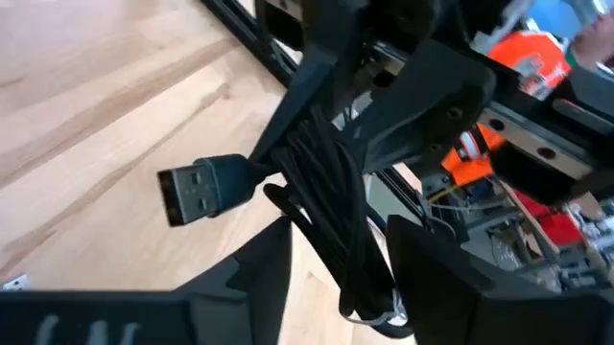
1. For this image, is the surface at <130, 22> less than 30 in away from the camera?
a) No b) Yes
b
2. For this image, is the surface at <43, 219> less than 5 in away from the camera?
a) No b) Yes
a
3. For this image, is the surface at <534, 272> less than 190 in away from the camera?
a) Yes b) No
a
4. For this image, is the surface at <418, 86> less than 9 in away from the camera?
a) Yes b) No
a
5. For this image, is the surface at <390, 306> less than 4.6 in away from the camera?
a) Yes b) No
a
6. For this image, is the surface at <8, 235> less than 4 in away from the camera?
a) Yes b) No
b
